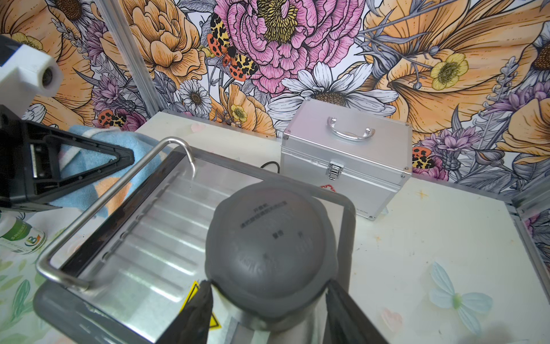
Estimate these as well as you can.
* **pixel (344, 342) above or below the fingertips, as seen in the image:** below
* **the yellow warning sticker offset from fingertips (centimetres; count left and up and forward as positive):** 3.4, -4.3, 0.8
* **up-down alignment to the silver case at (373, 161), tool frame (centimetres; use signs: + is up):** -4.9
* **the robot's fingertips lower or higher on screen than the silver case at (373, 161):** lower
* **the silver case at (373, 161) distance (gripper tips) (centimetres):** 35.2
